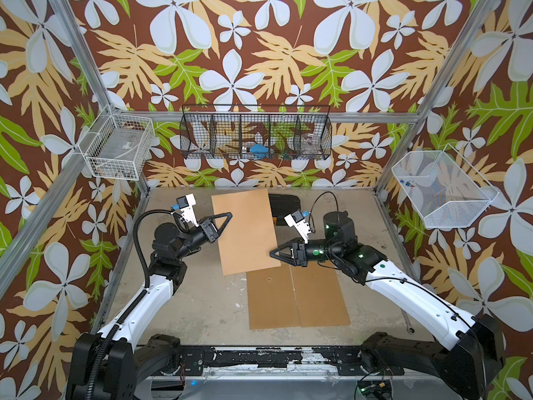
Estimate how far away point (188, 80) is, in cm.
85.9
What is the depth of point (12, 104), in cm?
55.9
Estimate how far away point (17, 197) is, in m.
0.572
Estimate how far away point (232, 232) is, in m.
0.722
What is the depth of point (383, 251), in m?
1.017
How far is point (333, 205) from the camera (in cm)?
117.7
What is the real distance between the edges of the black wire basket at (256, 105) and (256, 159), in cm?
21.0
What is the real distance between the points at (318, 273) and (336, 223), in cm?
43.0
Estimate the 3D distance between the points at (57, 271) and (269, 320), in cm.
66.3
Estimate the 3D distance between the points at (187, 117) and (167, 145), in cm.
20.6
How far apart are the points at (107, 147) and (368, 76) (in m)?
0.955
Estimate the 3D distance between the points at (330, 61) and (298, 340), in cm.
92.8
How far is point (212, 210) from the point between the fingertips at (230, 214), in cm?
5.4
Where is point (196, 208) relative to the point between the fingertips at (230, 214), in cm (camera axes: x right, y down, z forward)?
-9.3, -1.6, -4.4
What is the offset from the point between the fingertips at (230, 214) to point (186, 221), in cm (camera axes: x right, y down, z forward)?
-12.0, 1.8, -4.5
